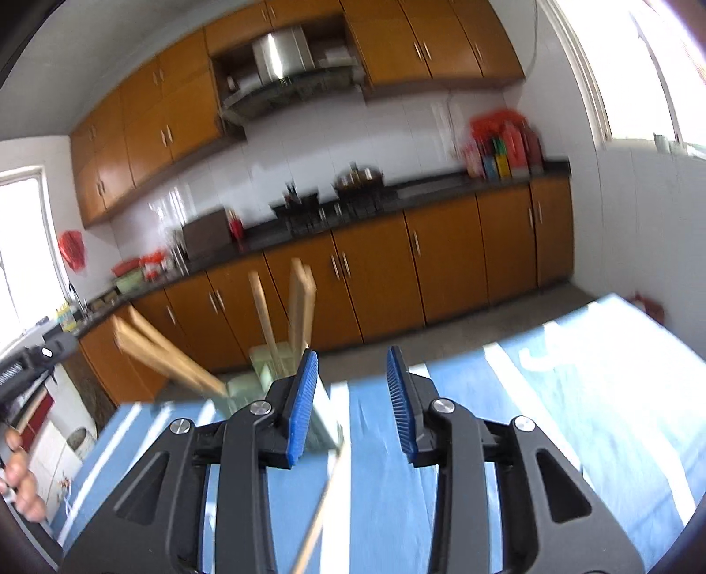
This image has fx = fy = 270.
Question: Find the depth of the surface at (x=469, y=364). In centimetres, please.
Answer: Roughly 41.2 centimetres from the viewpoint.

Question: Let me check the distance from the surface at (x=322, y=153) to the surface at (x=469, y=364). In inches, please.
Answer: roughly 68.5 inches

